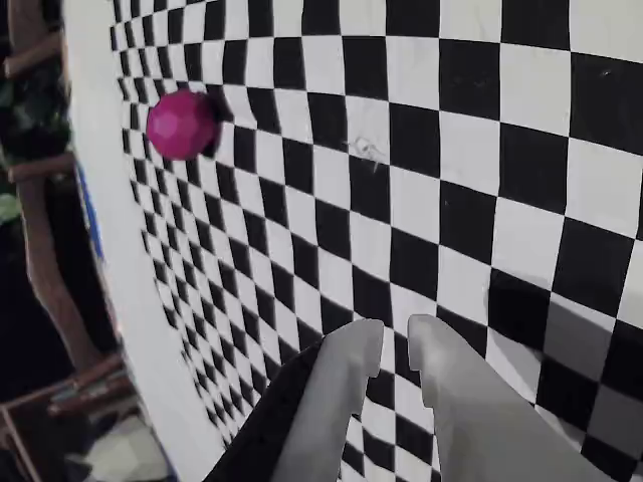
[INFO] farther from lens, pixel (421, 47) or pixel (424, 446): pixel (424, 446)
[INFO] farther from lens, pixel (364, 175) or pixel (606, 73): pixel (364, 175)
[INFO] farther from lens, pixel (585, 286) or pixel (304, 121): pixel (304, 121)
[INFO] d(pixel (364, 175), pixel (347, 38)) (cm): 4.5
[INFO] 3D dist pixel (606, 73) to pixel (585, 286) (cm): 5.2
